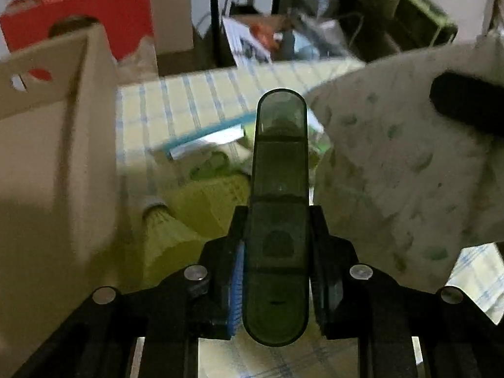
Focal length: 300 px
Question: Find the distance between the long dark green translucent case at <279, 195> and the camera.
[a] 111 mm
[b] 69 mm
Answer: a

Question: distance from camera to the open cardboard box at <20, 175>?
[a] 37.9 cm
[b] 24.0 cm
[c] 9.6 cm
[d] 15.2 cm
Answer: b

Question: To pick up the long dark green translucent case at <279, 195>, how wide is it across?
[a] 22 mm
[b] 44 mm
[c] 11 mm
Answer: a

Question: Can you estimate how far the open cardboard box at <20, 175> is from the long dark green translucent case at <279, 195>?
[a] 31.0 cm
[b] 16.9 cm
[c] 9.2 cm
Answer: a

